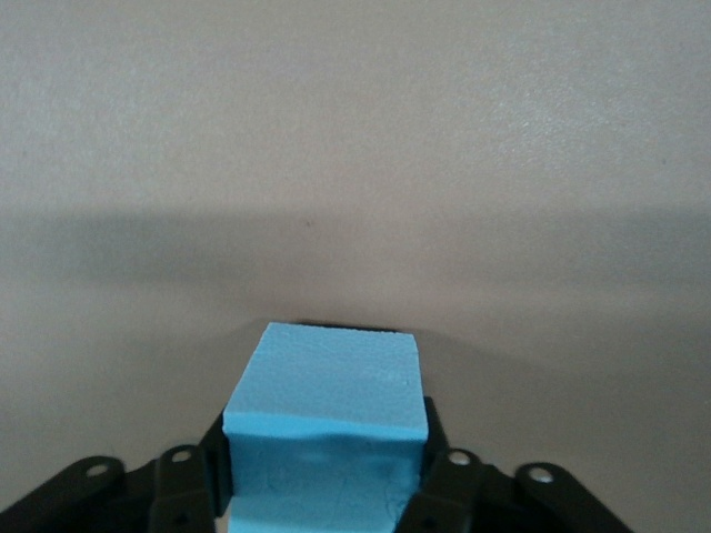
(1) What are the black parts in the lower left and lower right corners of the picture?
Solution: The gripper's fingers
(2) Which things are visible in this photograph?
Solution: A blue block, the black fingers of a gripper, and a plain greyish surface are visible.
(3) Between the blue block seen at (329,390) and the spot at pixel (328,468), what's the distance?
Solution: 2.3 cm
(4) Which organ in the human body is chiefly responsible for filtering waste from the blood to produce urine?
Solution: The kidney
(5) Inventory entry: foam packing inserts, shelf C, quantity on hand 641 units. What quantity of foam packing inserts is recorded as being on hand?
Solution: 641 units
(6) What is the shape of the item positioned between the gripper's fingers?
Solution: It is a rectangular block with flat faces and straight edges.
(7) Range to the blue block seen at (329,390)?
Solution: 13.6 cm
